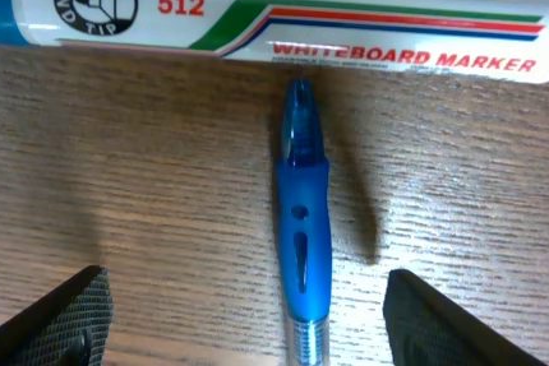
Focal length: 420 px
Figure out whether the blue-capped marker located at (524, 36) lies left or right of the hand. right
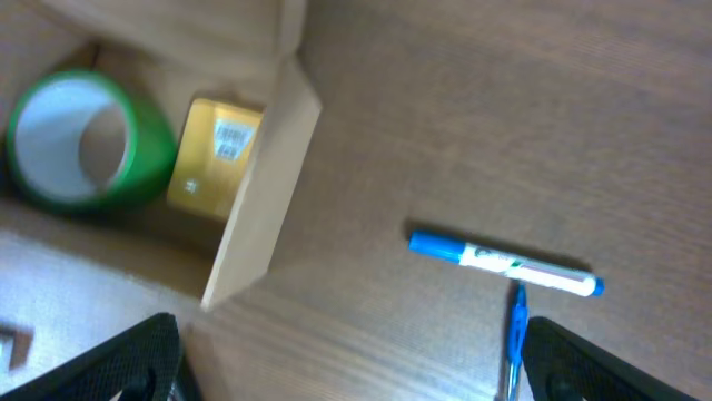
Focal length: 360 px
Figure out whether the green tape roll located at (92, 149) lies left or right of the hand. left
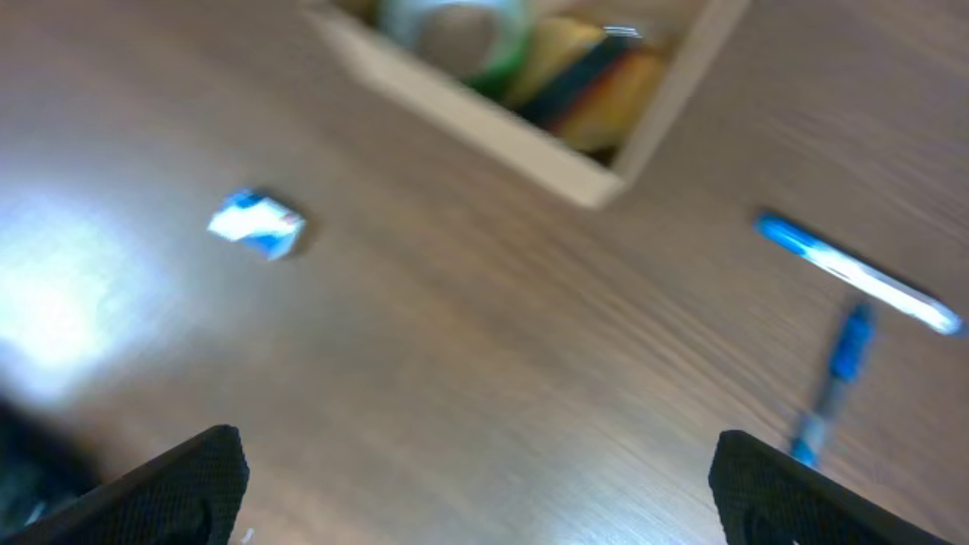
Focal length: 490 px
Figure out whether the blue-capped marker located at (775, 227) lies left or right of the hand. right
